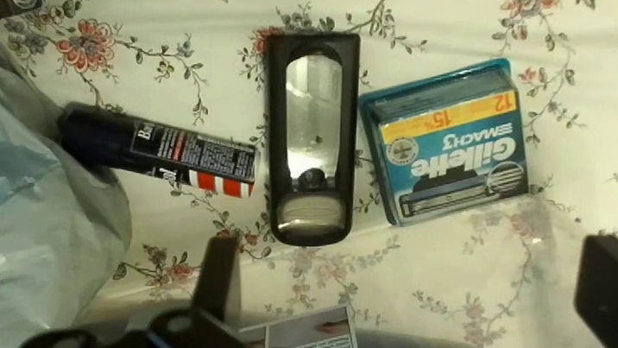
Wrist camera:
- distance from camera to pixel (192, 124)? Report lengths in centimetres.
- 43.1cm.
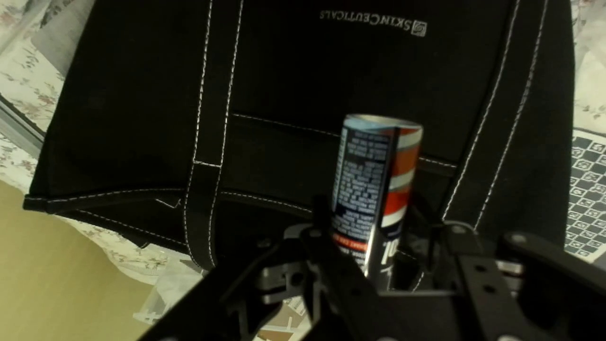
- distance from camera to the small bottle @ (369, 175)? Report lengths in centimetres.
- 15.2cm.
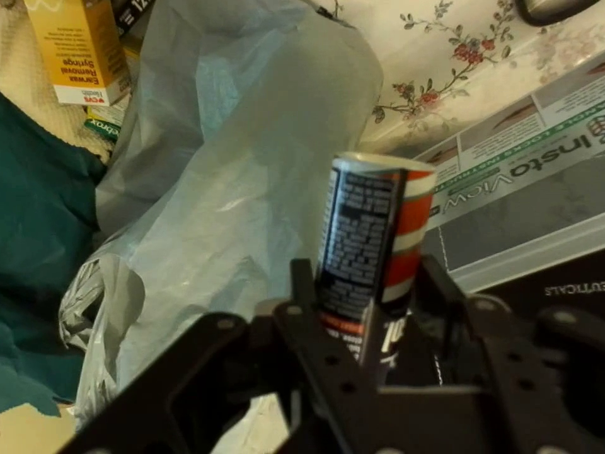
- distance from camera to the small bottle @ (360, 221)? Report lengths in centimetres.
- 14.3cm.
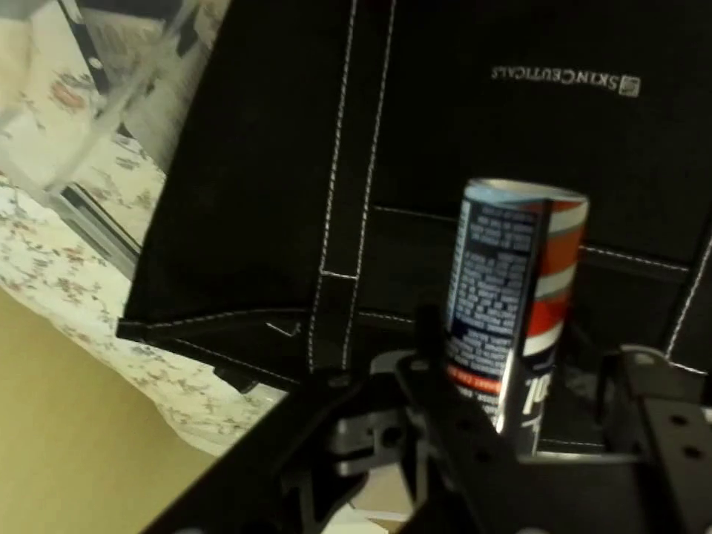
- distance from camera to the small bottle @ (512, 274)? Report lengths in centimetres.
- 13.9cm.
